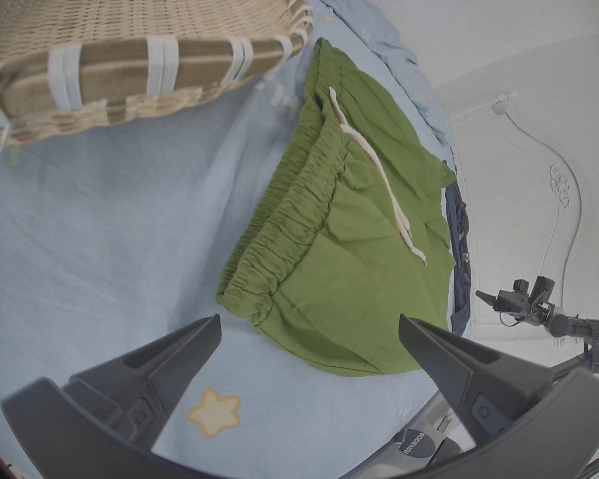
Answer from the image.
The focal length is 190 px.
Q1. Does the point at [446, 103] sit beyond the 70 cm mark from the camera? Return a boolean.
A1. true

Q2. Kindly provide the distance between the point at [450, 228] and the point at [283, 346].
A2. 64.5 cm

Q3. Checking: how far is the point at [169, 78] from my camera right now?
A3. 3.9 cm

